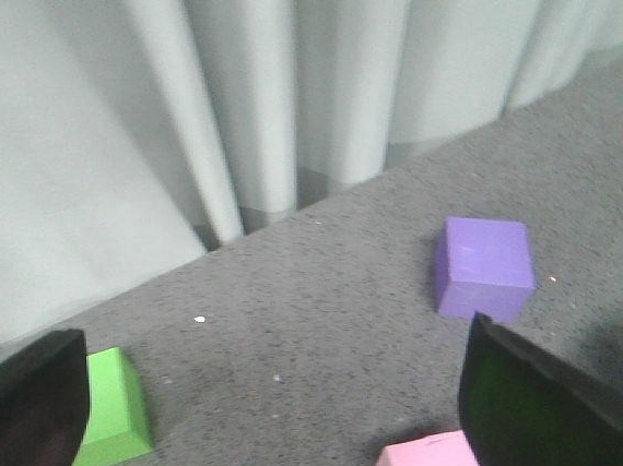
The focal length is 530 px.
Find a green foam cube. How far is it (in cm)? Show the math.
Location: (116, 437)
Edge pixels: (89, 355), (112, 463)
Apparent span = sqrt((112 - 89)^2 + (463 - 355)^2) = 110 px
Actual span: about 8.0 cm
Distance = focal length * actual span / apparent span = 530 * 8.0 / 110 = 38.5 cm
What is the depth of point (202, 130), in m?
0.378
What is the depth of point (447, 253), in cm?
41.9
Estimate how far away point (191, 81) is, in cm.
33.7
